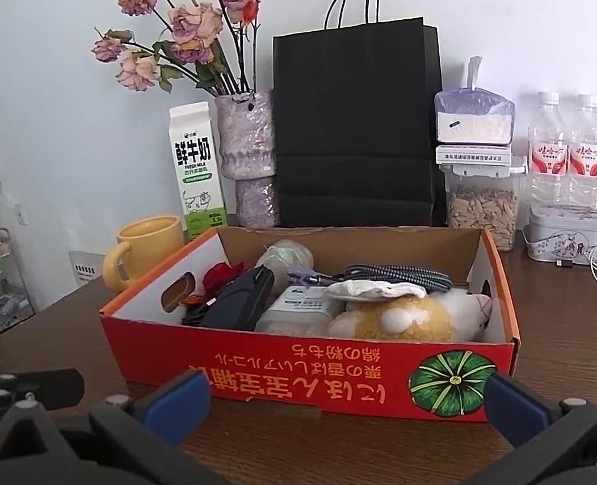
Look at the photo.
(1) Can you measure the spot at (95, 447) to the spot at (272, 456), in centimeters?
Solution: 21 centimeters
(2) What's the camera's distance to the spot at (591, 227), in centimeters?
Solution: 45 centimeters
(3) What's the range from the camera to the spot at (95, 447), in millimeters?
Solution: 74 millimeters
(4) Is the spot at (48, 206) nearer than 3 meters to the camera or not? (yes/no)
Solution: yes
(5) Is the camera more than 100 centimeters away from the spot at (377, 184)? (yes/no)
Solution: no
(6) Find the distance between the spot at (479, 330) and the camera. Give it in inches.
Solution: 12 inches
